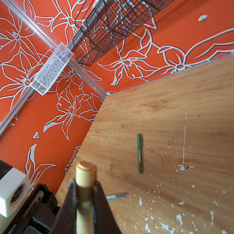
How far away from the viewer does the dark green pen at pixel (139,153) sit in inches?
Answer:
19in
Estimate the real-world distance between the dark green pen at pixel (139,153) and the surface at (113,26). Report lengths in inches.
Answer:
19in
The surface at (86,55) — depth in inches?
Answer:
29in
